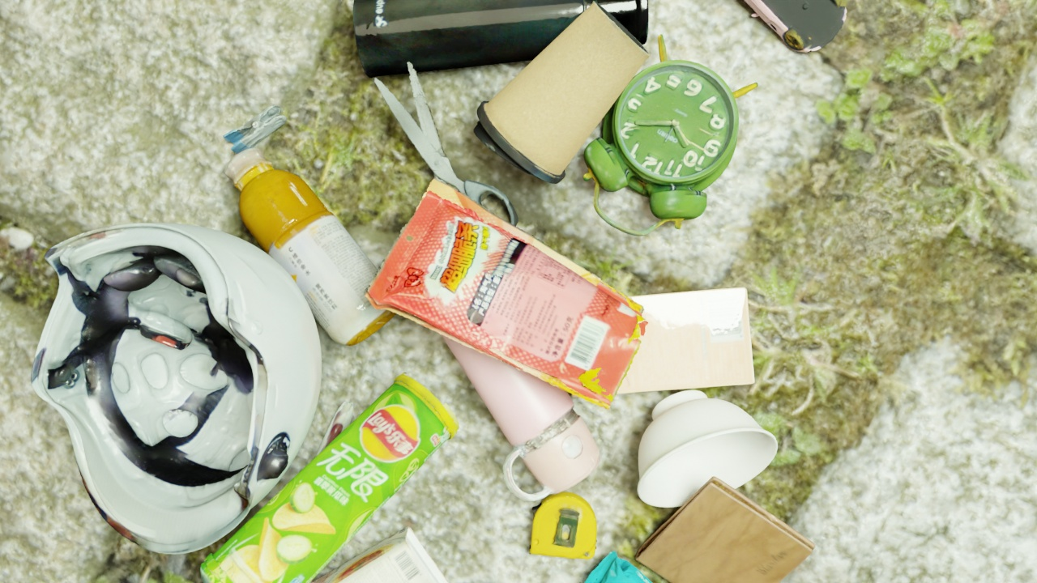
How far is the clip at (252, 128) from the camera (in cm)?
67.2
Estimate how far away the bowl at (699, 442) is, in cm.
61.7
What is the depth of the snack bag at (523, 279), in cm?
58.6
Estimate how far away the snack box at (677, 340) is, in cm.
64.5
